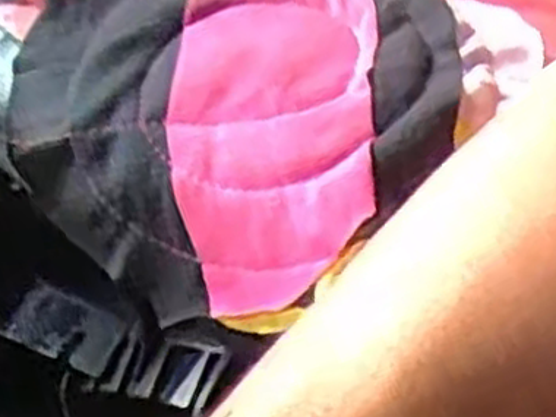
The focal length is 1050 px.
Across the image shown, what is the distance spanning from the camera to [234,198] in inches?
13.15

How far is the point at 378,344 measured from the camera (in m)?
0.24

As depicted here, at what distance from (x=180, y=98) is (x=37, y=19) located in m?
0.08

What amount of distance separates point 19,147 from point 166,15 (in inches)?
2.76

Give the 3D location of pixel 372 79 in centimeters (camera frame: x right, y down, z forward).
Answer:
(3.1, -4.3, 35.0)

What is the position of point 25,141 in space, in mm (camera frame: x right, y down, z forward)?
(-85, -23, 357)

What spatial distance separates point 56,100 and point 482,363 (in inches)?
7.56

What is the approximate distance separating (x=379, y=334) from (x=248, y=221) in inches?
3.91

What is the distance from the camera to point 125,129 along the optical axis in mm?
352

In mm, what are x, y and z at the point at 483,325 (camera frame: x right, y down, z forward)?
(46, 26, 234)

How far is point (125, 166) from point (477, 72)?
122 mm

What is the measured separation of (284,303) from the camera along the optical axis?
0.33 metres

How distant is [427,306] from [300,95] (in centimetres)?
12.9

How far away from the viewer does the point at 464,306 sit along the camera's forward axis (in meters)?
0.24

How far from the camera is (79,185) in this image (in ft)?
1.15

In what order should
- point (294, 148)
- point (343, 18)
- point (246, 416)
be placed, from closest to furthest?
1. point (246, 416)
2. point (294, 148)
3. point (343, 18)

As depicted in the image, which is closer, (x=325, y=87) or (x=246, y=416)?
(x=246, y=416)

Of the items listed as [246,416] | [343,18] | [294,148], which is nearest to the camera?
[246,416]

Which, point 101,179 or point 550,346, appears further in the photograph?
point 101,179

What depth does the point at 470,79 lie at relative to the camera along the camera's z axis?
349mm

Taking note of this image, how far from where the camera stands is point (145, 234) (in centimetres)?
34.7

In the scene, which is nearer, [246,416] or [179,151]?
[246,416]

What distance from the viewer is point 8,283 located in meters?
0.52
